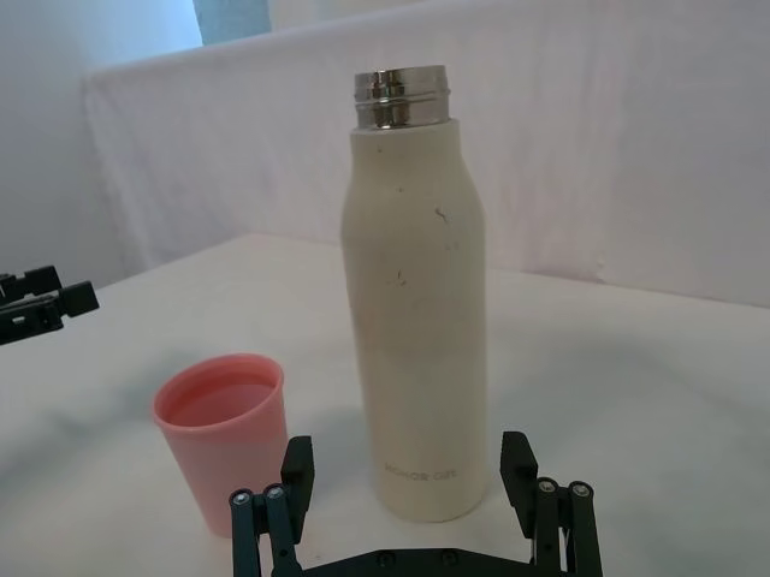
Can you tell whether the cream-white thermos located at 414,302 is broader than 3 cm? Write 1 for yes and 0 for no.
1
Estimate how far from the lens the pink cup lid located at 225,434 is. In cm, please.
22.2 cm
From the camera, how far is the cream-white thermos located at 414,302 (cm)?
20.2 cm
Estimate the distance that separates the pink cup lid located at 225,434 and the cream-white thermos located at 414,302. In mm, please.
109 mm
